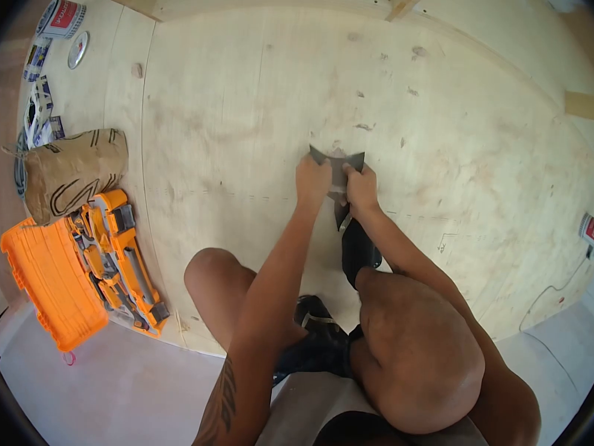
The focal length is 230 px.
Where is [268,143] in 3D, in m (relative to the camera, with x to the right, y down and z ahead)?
(-0.066, -0.178, 0.487)

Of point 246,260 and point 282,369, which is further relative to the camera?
point 246,260

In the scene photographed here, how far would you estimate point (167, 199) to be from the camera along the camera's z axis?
0.55 metres

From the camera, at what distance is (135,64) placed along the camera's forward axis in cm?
38.8

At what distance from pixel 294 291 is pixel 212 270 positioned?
147 mm

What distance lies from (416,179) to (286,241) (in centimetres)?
36.7

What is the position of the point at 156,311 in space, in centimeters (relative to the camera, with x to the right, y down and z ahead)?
(-49.4, 31.4, 64.2)

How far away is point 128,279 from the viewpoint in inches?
21.48

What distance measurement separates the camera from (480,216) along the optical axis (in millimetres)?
523

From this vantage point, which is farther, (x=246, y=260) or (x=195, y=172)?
(x=246, y=260)

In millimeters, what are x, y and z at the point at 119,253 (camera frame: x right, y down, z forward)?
(-514, 92, 508)

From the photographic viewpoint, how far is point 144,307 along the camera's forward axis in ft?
1.92

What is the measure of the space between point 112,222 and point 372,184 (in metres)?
0.67

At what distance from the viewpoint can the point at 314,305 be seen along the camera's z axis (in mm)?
652

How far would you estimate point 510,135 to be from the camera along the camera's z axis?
0.41 metres

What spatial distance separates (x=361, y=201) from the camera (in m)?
0.41

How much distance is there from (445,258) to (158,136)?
891mm

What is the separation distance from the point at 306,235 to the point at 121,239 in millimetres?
544

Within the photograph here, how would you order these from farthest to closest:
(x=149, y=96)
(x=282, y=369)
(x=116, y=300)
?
(x=116, y=300) → (x=149, y=96) → (x=282, y=369)

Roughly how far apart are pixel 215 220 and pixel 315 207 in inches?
12.02

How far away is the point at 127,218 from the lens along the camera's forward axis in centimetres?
53.3

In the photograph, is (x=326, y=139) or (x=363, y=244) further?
(x=363, y=244)

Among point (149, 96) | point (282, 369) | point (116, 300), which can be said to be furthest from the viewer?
point (116, 300)
